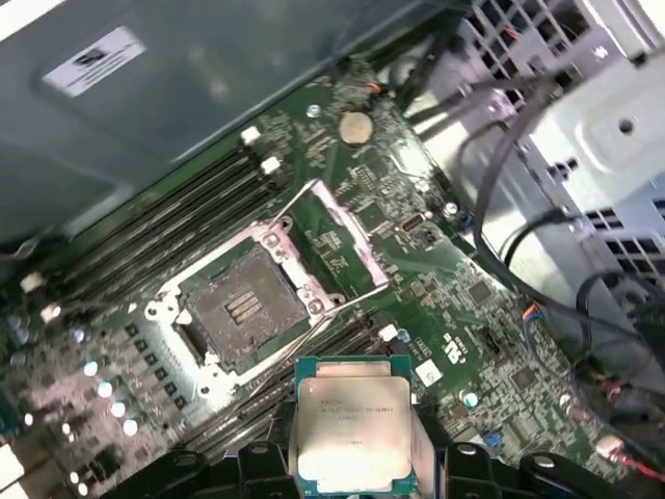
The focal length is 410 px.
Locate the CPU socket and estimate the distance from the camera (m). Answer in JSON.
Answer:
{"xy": [242, 307], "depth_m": 0.241}

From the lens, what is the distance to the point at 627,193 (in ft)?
0.546

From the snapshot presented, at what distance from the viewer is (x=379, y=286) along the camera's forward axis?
0.245 metres

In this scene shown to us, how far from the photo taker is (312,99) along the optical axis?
0.246m

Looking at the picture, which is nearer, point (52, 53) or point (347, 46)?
point (52, 53)

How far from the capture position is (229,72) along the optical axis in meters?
0.188

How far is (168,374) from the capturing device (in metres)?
0.241

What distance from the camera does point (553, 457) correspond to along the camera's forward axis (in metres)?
0.103

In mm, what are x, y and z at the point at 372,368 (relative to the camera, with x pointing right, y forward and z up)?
(16, 159, -44)

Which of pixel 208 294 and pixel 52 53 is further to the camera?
pixel 208 294

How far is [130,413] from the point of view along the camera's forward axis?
24.0 cm

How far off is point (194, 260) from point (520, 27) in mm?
217

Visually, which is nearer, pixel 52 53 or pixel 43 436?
pixel 52 53

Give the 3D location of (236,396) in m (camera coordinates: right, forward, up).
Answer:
(-0.056, 0.241, -0.083)

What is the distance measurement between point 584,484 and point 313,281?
0.158 meters

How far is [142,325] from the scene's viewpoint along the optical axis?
24.2cm

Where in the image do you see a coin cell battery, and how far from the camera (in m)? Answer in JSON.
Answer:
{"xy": [357, 127], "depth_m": 0.240}

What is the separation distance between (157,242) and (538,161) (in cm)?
20.4

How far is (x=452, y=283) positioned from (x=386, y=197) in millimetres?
65
